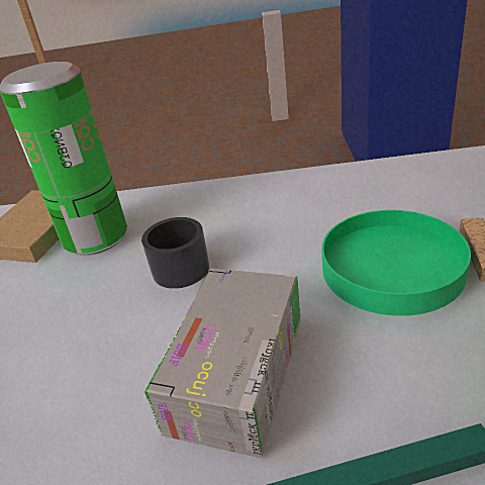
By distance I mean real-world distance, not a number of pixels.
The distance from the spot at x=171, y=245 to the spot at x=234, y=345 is 14 centimeters.
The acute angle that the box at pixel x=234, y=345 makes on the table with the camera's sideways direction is 73°.
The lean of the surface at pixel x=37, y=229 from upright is 89°.
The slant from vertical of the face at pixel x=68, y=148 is 0°.
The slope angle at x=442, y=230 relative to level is 89°.
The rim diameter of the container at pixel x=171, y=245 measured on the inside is 3 centimeters.
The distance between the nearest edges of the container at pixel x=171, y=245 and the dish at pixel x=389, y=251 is 8 centimeters.
